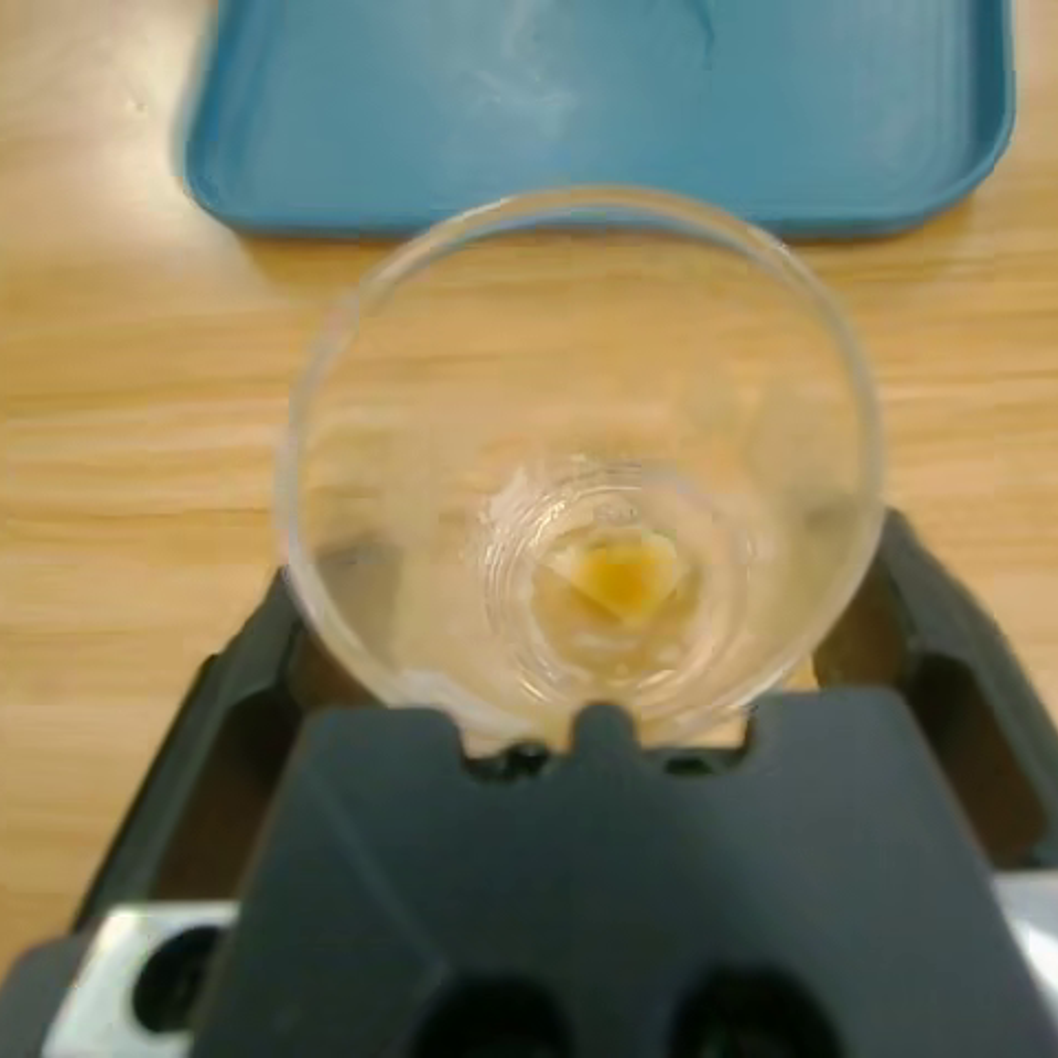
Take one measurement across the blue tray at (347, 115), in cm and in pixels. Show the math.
Real size ≈ 24.3 cm
Opposite edges: (192, 117), (1012, 117)
Apparent size = 1012 − 192 = 820 px
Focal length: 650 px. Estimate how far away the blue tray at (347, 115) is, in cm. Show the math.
Depth = focal length × real size / apparent size = 650 × 24.3 / 820 = 19.3 cm
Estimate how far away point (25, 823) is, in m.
0.180
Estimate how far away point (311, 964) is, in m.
0.043
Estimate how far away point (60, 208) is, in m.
0.220
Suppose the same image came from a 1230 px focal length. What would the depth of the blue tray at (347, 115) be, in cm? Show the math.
Depth = focal length × real size / apparent size = 1230 × 24.3 / 820 = 36.5 cm
